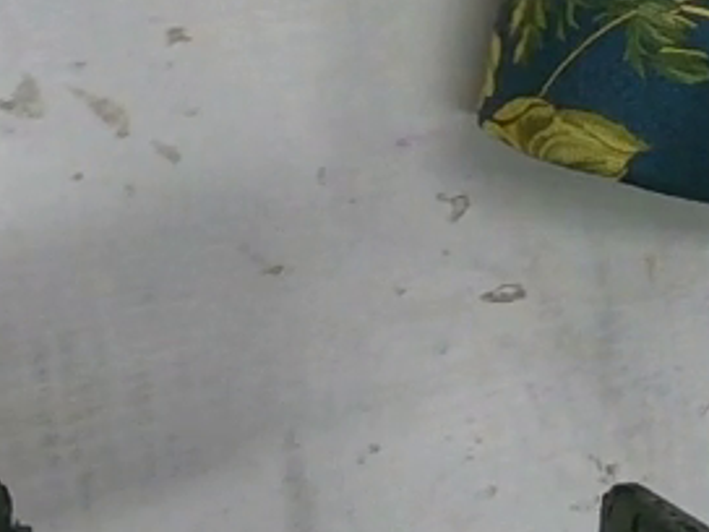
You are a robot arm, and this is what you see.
estimated 3D distance, pixel (587, 220) to pixel (175, 29) (centimetres) ... 11
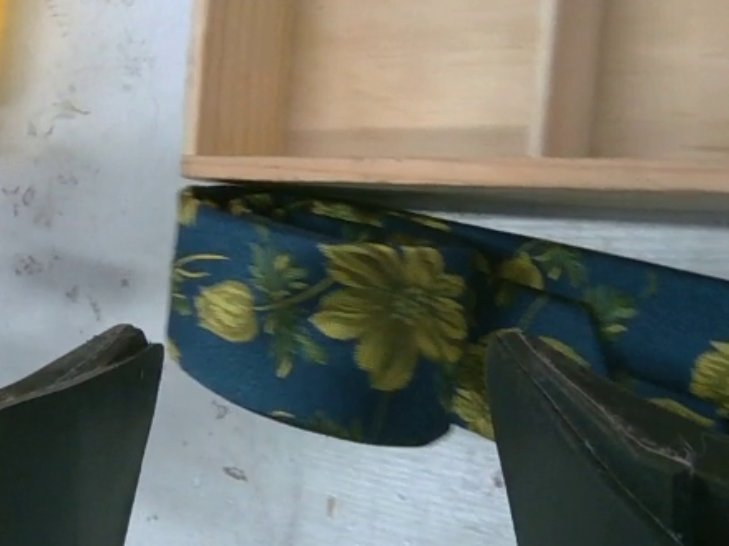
estimated 3D distance, pixel (226, 478) to pixel (545, 80) (centimetres) ... 19
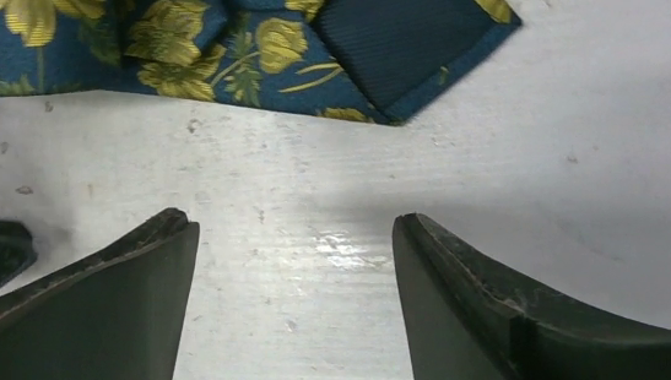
estimated 3D distance, pixel (212, 3) to pixel (99, 221) (centimetres) ... 12
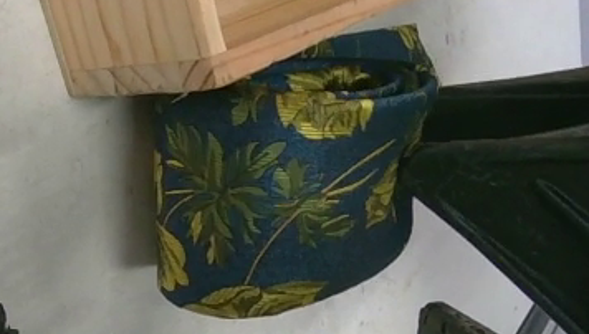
estimated 3D distance, pixel (364, 0) to pixel (445, 128) (centimetres) ... 7
